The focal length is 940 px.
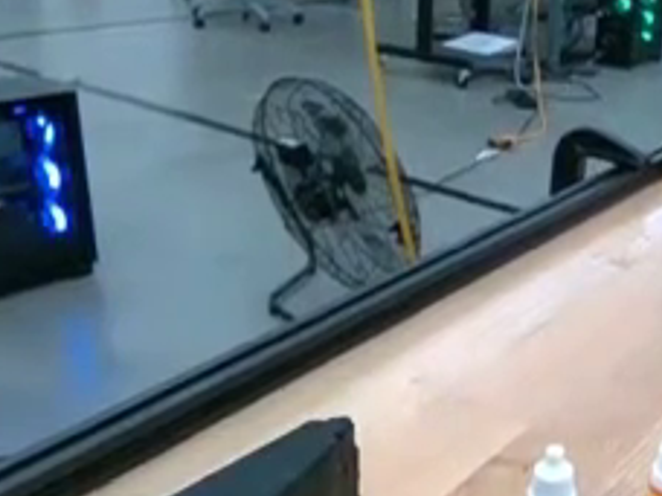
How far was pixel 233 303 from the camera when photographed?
7.398ft

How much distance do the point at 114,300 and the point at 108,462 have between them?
1.916 metres

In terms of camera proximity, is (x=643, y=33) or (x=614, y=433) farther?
(x=643, y=33)

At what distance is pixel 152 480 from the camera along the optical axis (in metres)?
0.410

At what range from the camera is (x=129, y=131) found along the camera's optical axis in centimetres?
344.0

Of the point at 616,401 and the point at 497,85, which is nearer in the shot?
the point at 616,401

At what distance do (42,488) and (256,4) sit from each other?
15.267 ft

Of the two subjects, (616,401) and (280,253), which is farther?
(280,253)

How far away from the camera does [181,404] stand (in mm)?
436

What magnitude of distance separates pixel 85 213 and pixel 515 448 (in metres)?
2.124

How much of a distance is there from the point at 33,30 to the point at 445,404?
438.0 centimetres

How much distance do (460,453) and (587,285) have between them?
0.194m

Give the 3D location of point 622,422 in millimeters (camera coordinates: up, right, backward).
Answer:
(-83, 138, -430)

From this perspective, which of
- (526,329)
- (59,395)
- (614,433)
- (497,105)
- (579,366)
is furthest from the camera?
(497,105)

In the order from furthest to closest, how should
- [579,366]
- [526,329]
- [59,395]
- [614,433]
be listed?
[59,395] → [526,329] → [579,366] → [614,433]

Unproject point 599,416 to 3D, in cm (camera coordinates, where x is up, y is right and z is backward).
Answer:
(-8.1, 12.8, -43.6)

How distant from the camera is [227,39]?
4.523m

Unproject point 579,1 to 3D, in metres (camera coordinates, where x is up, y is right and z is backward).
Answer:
(1.034, 1.028, -3.822)

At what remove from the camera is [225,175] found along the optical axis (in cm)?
304.6

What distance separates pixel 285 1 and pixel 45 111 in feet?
9.978

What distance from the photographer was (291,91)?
2.151 metres

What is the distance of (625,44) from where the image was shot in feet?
12.766

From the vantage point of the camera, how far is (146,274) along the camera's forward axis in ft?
7.933
